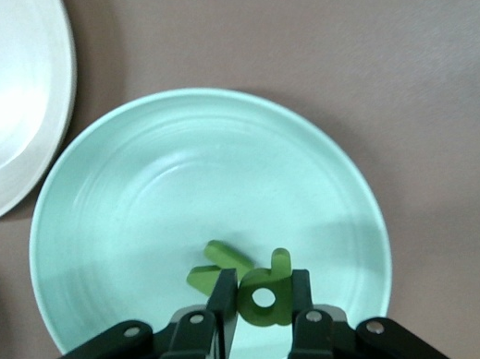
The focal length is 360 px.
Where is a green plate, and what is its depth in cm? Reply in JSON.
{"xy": [186, 167], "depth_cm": 21.0}
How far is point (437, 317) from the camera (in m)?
0.217
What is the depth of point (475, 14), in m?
0.191
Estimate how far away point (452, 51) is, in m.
0.194
